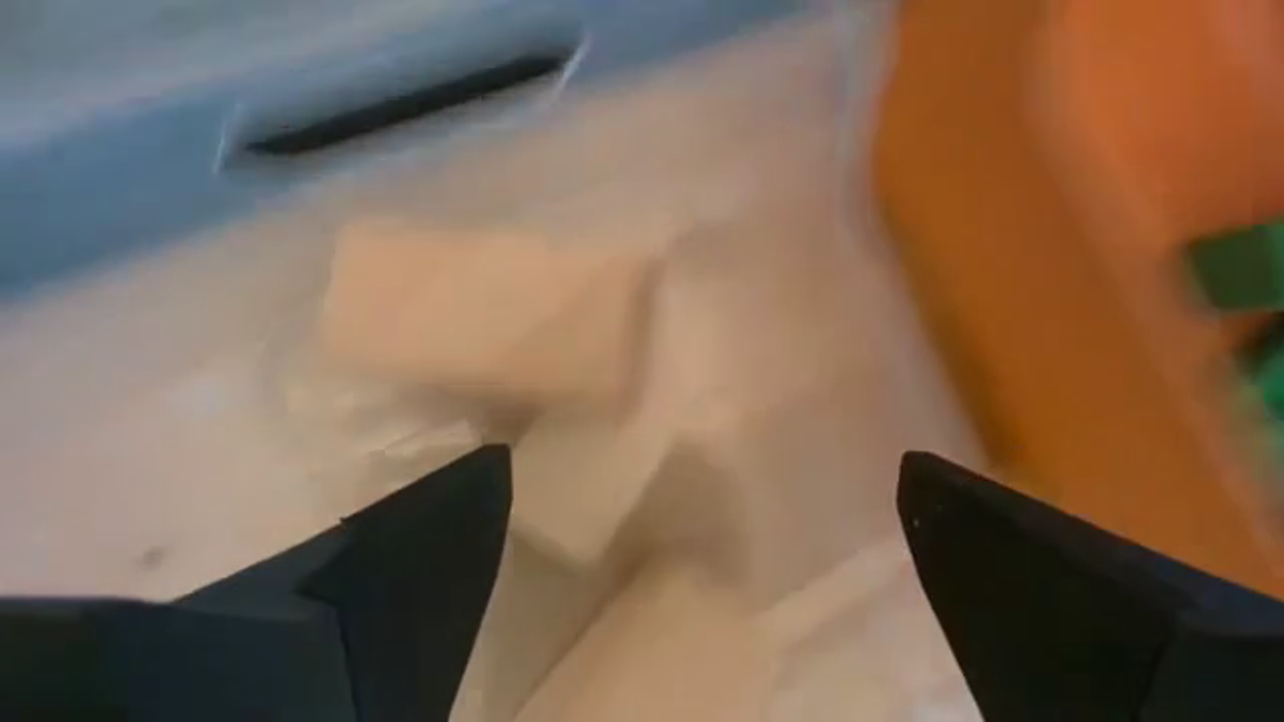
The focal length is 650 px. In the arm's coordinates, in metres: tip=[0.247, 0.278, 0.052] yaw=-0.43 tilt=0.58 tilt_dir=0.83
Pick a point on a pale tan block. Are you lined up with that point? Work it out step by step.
Pale tan block: pixel (671, 660)
Where the gripper would land: (651, 486)
Gap right in the picture ≈ 0.002 m
Gap up in the picture ≈ -0.038 m
Picture right, in the arm's axes = (cos(yaw), sin(yaw)) = (cos(-0.43), sin(-0.43)) = (0.909, -0.417)
Picture up, in the arm's axes = (-sin(yaw), cos(yaw)) = (0.417, 0.909)
Move = gap right * picture right + gap up * picture up = 0.002 * (0.909, -0.417) + (-0.038) * (0.417, 0.909) = (-0.014, -0.035) m
Target = tip + move = (0.247, 0.278) + (-0.014, -0.035) = (0.233, 0.243) m
Length of the move = sqrt((-0.014)^2 + (-0.035)^2) = 0.038 m
Lined up (within 0.02 m)? 0.038 >= 0.02, so no
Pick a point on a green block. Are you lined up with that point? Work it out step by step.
Green block: pixel (1236, 259)
Where the gripper would land: (651, 486)
Gap right in the picture ≈ 0.166 m
Gap up in the picture ≈ 0.062 m
Picture right, in the arm's axes = (cos(yaw), sin(yaw)) = (cos(-0.43), sin(-0.43)) = (0.909, -0.417)
Picture up, in the arm's axes = (-sin(yaw), cos(yaw)) = (0.417, 0.909)
Move = gap right * picture right + gap up * picture up = 0.166 * (0.909, -0.417) + 0.062 * (0.417, 0.909) = (0.177, -0.013) m
Target = tip + move = (0.247, 0.278) + (0.177, -0.013) = (0.424, 0.265) m
Length of the move = sqrt(0.177^2 + (-0.013)^2) = 0.177 m
Lined up (within 0.02 m)? 0.177 >= 0.02, so no
